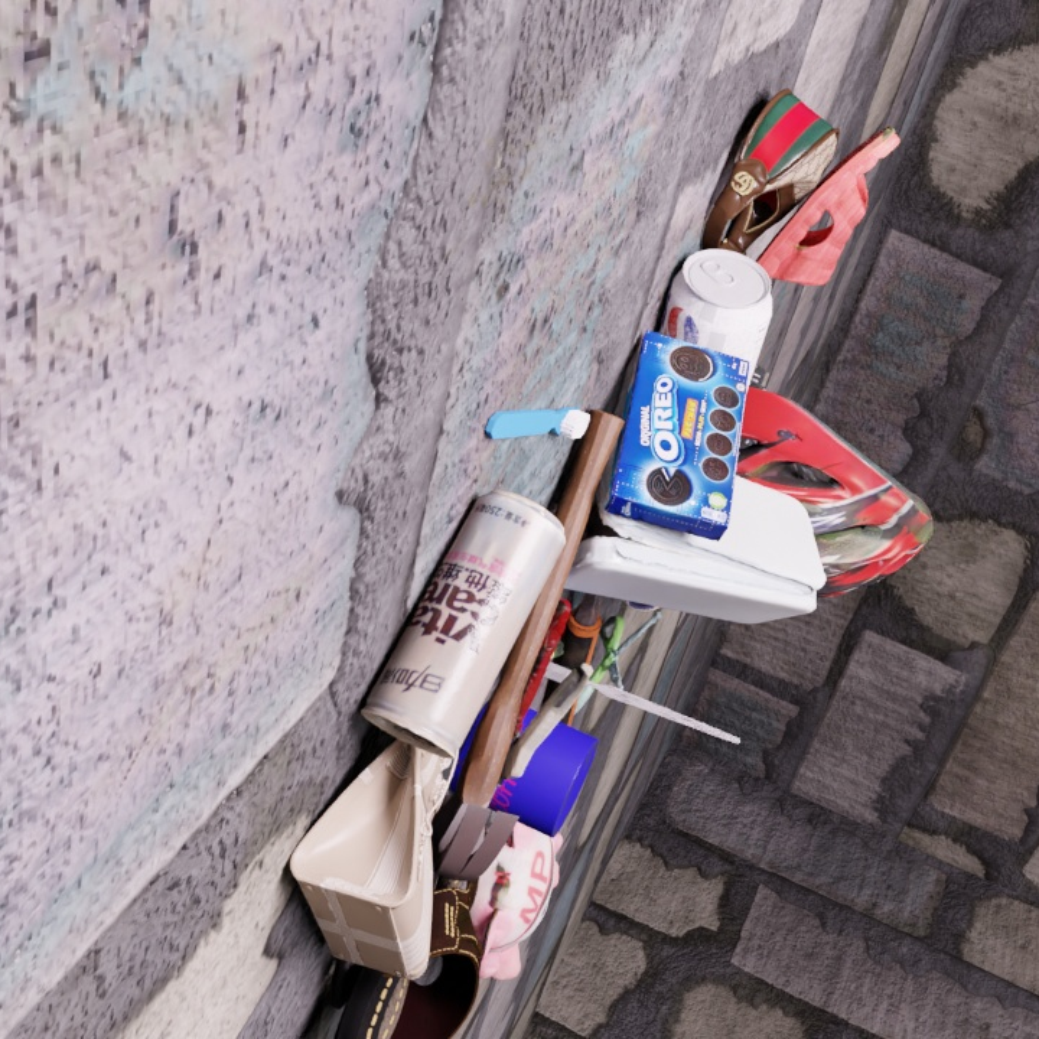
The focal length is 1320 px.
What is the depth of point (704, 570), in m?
0.926
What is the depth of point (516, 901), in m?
1.146
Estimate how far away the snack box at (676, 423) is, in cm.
92.0
